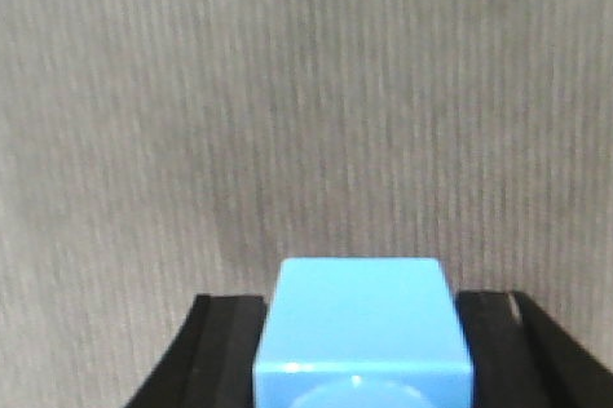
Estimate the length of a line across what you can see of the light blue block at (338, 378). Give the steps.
True size ≈ 2.8 cm
Edge pixels: (254, 378), (473, 378)
Size in the image = 473 - 254 = 219 px
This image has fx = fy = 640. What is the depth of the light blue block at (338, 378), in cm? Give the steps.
Distance from the camera = focal length × true size / size in the image = 640 × 2.8 / 219 = 8.2 cm
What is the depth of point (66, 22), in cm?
13.3
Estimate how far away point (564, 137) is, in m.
0.130
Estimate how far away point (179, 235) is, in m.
0.141
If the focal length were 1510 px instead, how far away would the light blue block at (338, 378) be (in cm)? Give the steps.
Distance from the camera = focal length × true size / size in the image = 1510 × 2.8 / 219 = 19.3 cm
